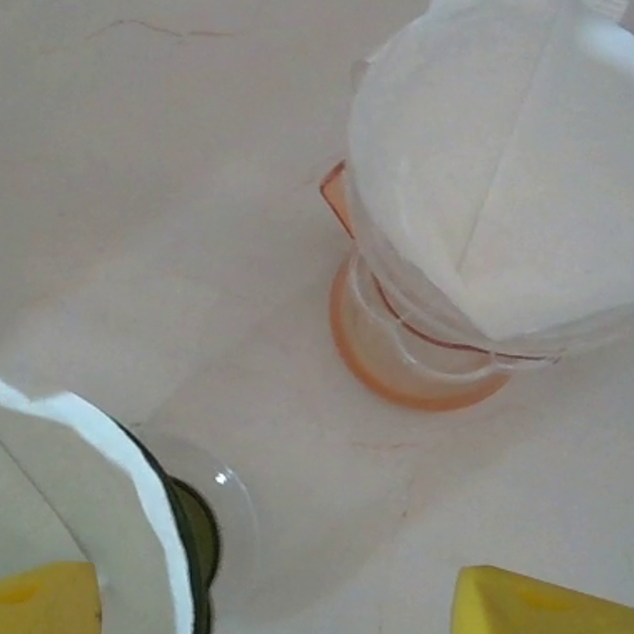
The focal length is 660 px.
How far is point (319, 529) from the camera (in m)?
0.33
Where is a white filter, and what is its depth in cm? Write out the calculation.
Position in the image: (538, 161)
Opposite edges: (417, 20), (626, 306)
Size in the image = sqrt((626 - 417)^2 + (306 - 20)^2) = 354 px
Actual size ≈ 10.0 cm
Depth = focal length * actual size / size in the image = 660 * 10.0 / 354 = 18.6 cm
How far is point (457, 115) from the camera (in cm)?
19.9
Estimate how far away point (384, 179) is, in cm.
18.2
